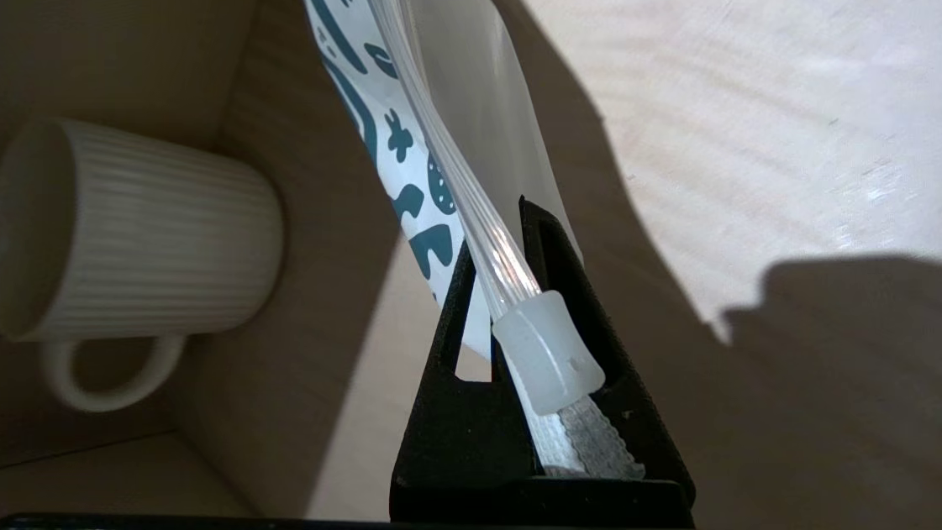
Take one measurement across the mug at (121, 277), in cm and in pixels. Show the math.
Physical span: about 12.2 cm
Endpoints: (89, 410), (156, 140)
Span in pixels = sqrt((156 - 89)^2 + (410 - 140)^2) = 278 px
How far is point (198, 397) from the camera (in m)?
0.29
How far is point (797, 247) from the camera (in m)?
0.16
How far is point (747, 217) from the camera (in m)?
0.17
